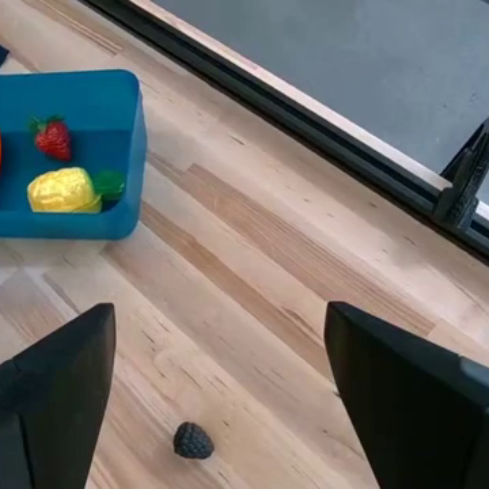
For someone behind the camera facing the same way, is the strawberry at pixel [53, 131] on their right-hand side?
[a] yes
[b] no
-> b
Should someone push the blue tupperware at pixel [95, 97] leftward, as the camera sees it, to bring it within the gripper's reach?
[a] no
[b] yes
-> a
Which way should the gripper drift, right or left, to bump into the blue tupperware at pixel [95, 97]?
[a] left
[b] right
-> a
